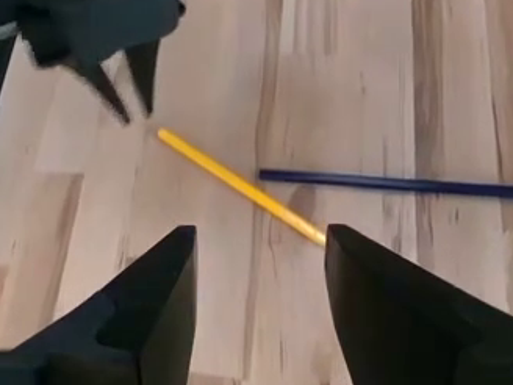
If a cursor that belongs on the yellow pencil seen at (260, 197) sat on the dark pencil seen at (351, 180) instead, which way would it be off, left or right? right
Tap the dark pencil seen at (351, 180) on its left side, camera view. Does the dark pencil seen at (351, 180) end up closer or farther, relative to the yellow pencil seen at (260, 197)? farther
